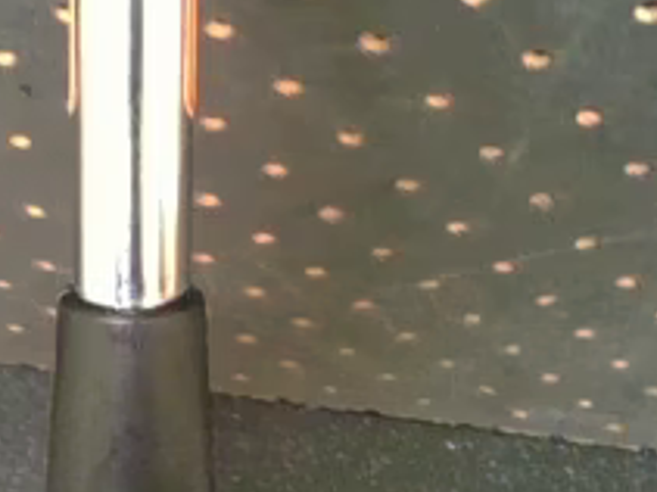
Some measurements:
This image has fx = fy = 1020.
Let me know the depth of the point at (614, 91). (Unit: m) The depth is 0.180m.
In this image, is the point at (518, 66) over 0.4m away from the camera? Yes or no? no
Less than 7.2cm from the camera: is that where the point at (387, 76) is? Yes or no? no
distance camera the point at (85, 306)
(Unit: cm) It's roughly 8.4cm from the lens.
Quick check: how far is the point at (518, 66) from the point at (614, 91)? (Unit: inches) Just about 0.7in.
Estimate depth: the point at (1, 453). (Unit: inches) About 11.4in from the camera.
